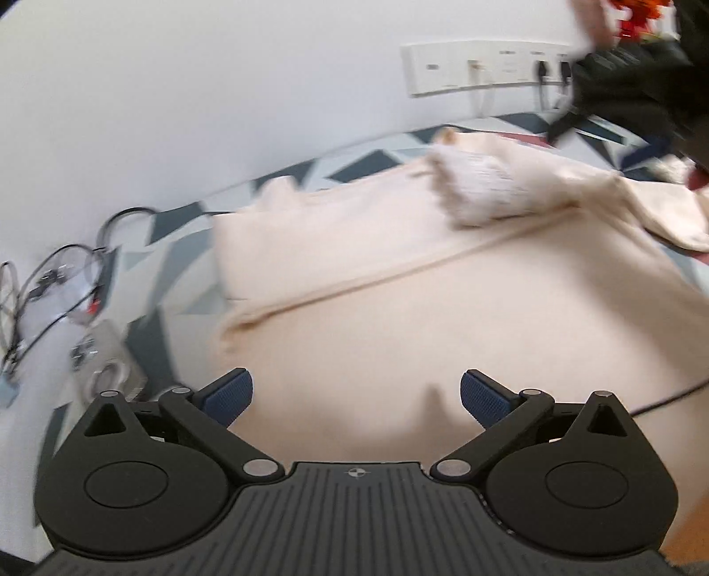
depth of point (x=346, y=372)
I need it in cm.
20.7 centimeters

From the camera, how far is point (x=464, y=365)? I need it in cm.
19.2 centimeters

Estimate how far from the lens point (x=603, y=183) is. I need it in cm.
24.2 centimeters

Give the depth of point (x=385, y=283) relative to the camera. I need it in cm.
25.0 centimeters

